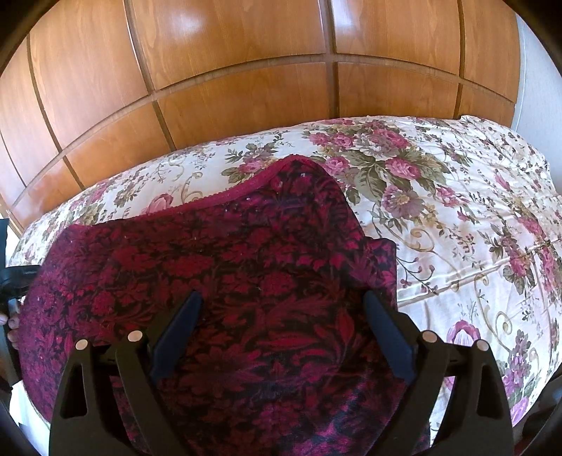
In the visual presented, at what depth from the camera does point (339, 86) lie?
37.7cm

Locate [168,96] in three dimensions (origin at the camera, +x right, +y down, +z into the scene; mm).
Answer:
(-247, -304, 352)

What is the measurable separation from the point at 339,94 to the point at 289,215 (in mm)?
405

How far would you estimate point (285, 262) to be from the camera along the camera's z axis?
0.420ft

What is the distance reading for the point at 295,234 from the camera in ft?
0.465

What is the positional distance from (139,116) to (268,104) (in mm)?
309

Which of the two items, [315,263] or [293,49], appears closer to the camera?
[315,263]

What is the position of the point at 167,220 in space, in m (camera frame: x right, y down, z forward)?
(-0.098, -0.012, 0.166)

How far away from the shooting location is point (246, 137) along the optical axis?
0.361 metres

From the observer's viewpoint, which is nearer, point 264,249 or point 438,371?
point 438,371

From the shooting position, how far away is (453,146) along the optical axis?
0.298 m

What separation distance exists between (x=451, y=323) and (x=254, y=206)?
7.30 inches

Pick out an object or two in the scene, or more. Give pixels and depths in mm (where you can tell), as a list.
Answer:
- wooden panelling [246,87]: 370 mm
- bed [456,218]: 196 mm
- dark red floral garment [246,281]

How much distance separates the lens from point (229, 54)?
30.8cm

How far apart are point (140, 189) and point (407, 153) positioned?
0.452 meters

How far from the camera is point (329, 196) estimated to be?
0.457 feet

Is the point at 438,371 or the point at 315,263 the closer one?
the point at 438,371

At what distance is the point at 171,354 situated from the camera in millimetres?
72
